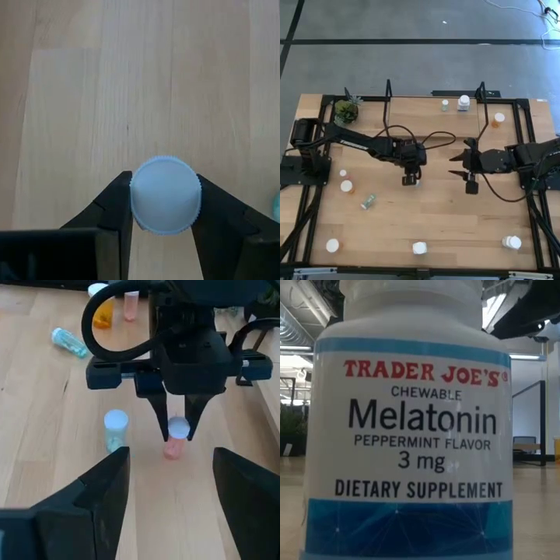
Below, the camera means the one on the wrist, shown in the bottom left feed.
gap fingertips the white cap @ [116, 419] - 0.18 m
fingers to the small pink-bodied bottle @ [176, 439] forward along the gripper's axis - 0.17 m
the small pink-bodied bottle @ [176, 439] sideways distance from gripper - right 0.02 m
